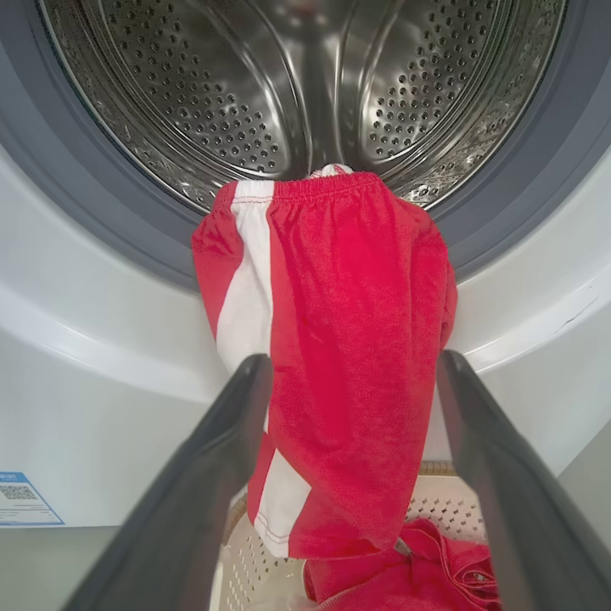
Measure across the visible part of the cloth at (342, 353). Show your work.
True size ≈ 24.5 cm
Edge pixels: (305, 180), (384, 549)
Size in the image = sqrt((384 - 305)^2 + (549 - 180)^2) = 377 px
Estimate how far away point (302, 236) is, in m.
0.240
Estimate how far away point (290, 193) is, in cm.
25.0
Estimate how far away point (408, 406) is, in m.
0.253
